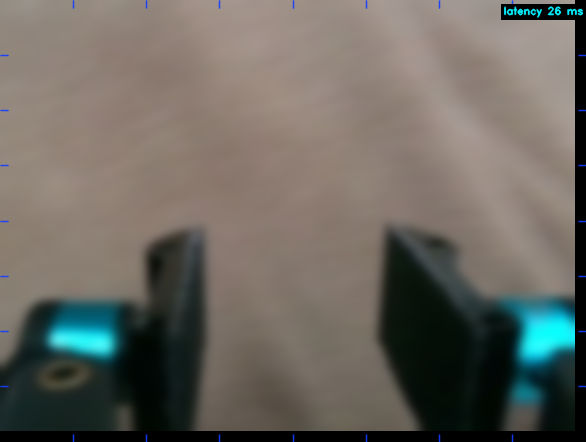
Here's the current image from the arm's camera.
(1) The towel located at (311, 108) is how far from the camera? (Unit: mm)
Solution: 227
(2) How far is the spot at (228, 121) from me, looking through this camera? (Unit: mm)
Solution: 223
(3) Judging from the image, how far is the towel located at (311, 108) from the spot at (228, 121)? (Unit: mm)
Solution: 32
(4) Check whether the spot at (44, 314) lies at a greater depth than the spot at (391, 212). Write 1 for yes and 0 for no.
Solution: 0
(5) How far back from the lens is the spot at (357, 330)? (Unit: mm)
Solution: 177
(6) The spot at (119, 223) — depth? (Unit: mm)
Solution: 196
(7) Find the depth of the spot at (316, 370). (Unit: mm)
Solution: 169
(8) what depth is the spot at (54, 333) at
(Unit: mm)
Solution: 74
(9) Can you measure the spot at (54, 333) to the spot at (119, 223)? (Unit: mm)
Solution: 125
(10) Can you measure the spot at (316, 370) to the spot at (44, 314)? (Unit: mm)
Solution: 107
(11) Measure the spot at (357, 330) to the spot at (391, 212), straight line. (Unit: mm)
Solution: 44
